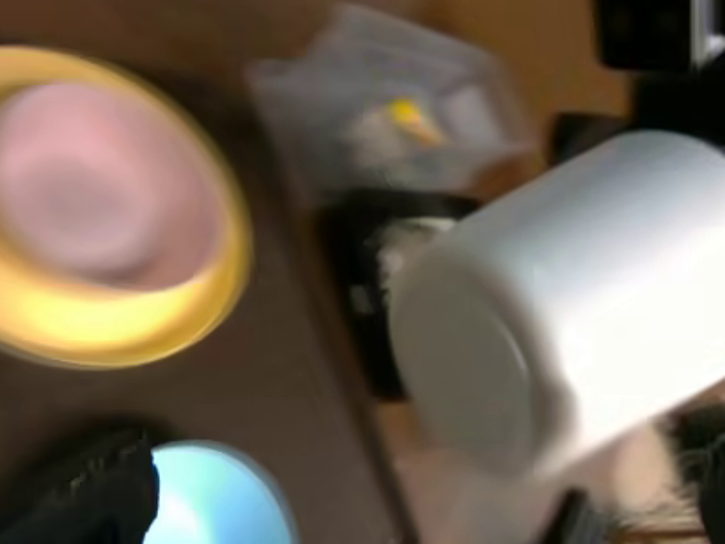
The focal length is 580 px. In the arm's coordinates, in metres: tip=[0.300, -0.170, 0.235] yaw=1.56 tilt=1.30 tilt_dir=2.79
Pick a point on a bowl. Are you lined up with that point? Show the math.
Bowl: at (598, 298)
Spot straight below the gripper: below the picture
Gap right in the picture ≈ 0.028 m
Gap up in the picture ≈ 0.038 m
Picture right, in the arm's axes = (cos(yaw), sin(yaw)) = (cos(1.56), sin(1.56)) = (0.011, 1.000)
Picture up, in the arm's axes = (-sin(yaw), cos(yaw)) = (-1.000, 0.011)
Move = gap right × picture right + gap up × picture up = 0.028 × (0.011, 1.000) + 0.038 × (-1.000, 0.011) = (-0.038, 0.028) m
Target = tip + move = (0.300, -0.170) + (-0.038, 0.028) = (0.262, -0.142) m
Length of the move = √((-0.038)² + 0.028²) = 0.047 m
Lined up (within 0.02 m)? 0.047 ≥ 0.02, so no
